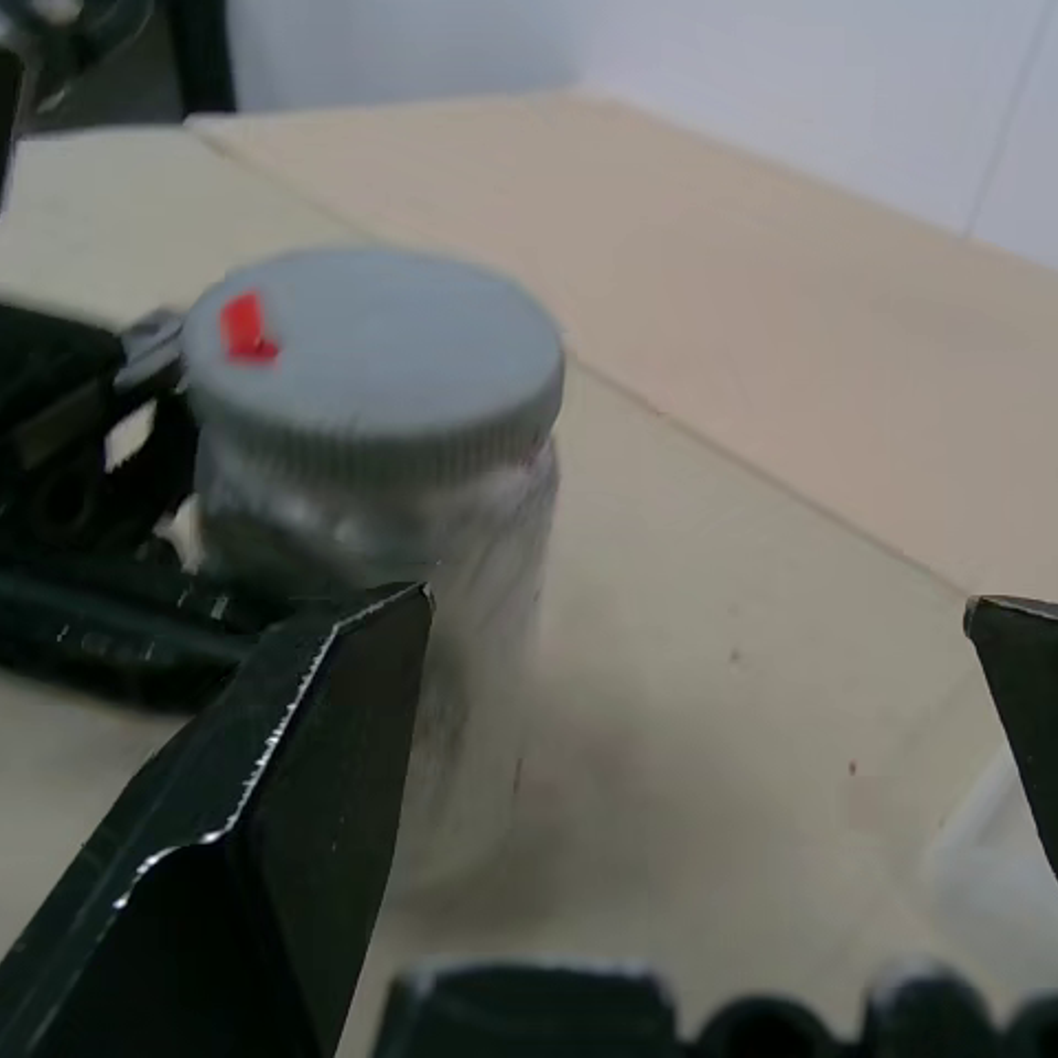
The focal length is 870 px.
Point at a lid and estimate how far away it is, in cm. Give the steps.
Position in the image: (351, 364)
Endpoints: (188, 363), (563, 363)
Span in pixels = 563 - 188 = 375 px
Actual span ≈ 5.4 cm
Distance from the camera = focal length * actual span / span in pixels = 870 * 5.4 / 375 = 12.5 cm
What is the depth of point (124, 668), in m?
0.124
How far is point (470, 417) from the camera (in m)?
0.123
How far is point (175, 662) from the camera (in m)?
0.125
